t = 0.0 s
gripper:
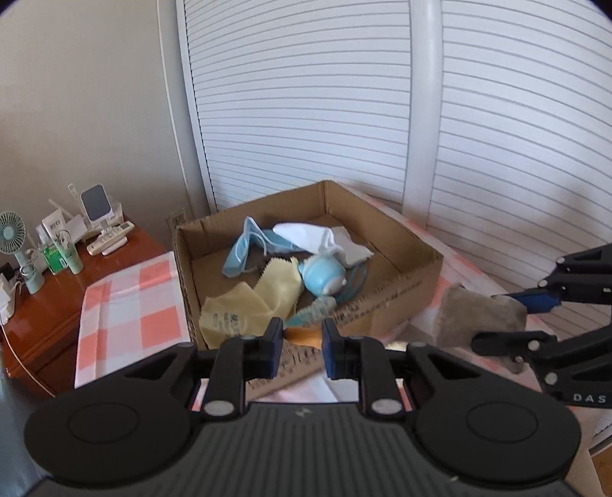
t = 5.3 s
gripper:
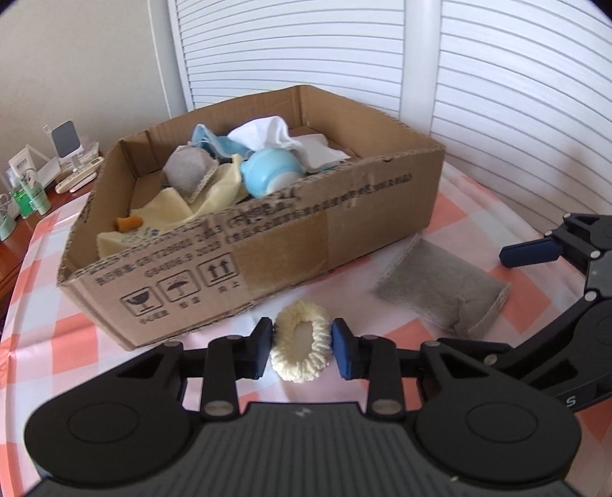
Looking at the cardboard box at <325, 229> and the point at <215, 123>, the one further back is the point at <215, 123>.
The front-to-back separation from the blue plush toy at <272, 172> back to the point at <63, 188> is 0.246 metres.
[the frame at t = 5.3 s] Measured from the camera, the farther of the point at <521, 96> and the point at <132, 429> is the point at <521, 96>.
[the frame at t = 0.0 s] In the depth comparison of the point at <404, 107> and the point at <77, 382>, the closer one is the point at <77, 382>.
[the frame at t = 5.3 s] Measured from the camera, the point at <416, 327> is 0.167 metres away.
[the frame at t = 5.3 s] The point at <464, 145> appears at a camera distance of 0.327 metres.
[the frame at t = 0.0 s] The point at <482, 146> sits 0.345 metres from the camera.
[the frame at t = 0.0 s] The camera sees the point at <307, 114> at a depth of 0.566 metres.
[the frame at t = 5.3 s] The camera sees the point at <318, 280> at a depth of 0.197 metres.
